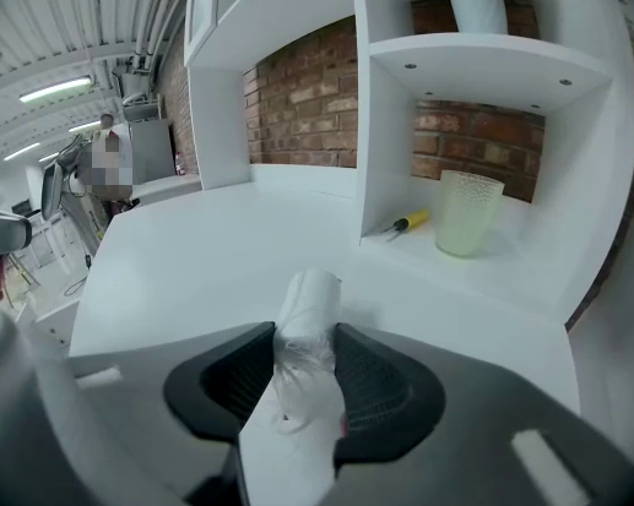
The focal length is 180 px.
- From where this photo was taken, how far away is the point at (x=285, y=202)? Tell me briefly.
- The camera is 462mm from the point at (x=285, y=202).
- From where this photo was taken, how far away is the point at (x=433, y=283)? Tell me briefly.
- The camera is 187mm from the point at (x=433, y=283).
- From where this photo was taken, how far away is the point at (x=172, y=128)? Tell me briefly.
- The camera is 1762mm from the point at (x=172, y=128).
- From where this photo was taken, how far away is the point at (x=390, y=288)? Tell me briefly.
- The camera is 186mm from the point at (x=390, y=288).
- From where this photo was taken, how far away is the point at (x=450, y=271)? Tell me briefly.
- The camera is 194mm from the point at (x=450, y=271).
